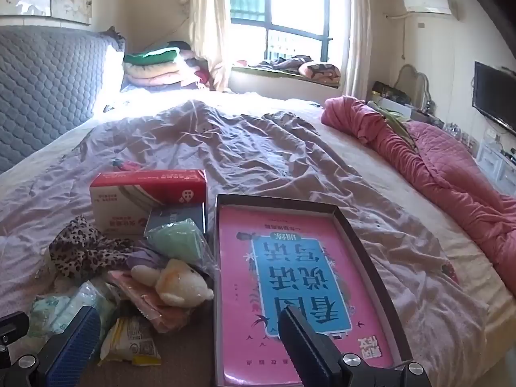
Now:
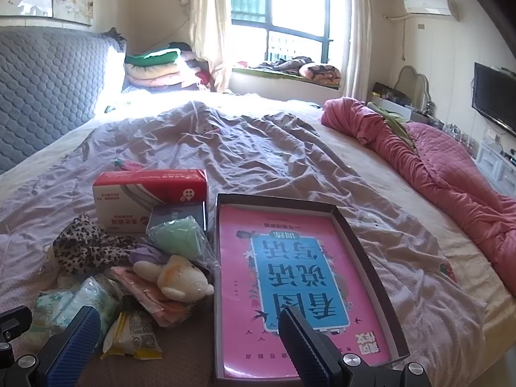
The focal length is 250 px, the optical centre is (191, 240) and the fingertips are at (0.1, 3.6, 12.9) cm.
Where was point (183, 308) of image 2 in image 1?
[182, 314]
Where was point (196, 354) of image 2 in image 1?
[195, 360]
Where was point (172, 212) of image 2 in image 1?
[170, 214]
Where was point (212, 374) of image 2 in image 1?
[212, 381]
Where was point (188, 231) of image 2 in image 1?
[187, 234]
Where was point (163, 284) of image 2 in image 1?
[161, 290]
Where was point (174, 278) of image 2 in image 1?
[172, 283]
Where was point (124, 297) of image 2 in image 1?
[122, 302]
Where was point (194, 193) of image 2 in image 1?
[193, 194]
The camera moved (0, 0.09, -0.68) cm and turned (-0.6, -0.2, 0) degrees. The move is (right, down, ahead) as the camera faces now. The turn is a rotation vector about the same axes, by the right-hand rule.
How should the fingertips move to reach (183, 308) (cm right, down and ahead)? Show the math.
Same point in image 1: (182, 314)
Lens distortion: small
Without the rotation = (182, 314) rotated by (0.6, 0.2, 0) degrees = (183, 311)
Disparity in y = 311 - 308 = 3 px, too small to triangulate
Estimated depth ≈ 22.8 cm
Right of the camera = (x - centre x) * depth / focal length = (183 - 191) * 22.8 / 250 = -0.7 cm
Down from the camera = (y - centre y) * depth / focal length = (308 - 240) * 22.8 / 250 = 6.2 cm
Offset = (right, down, depth) - fingertips = (-0.7, 6.2, 22.8) - (0.1, 3.6, 12.9) = (-0.8, 2.6, 9.9) cm
Between the fingers? no
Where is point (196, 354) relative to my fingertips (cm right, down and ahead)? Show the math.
Same point in image 1: (195, 360)
Lens distortion: small
Without the rotation = (195, 360) rotated by (0.6, 0.2, 0) degrees = (196, 357)
Disparity in y = 357 - 354 = 3 px, too small to triangulate
Estimated depth ≈ 23.6 cm
Right of the camera ≈ 0.5 cm
Down from the camera ≈ 11.6 cm
Offset = (right, down, depth) - fingertips = (0.5, 11.6, 23.6) - (0.1, 3.6, 12.9) = (0.4, 8.0, 10.7) cm
Between the fingers? no
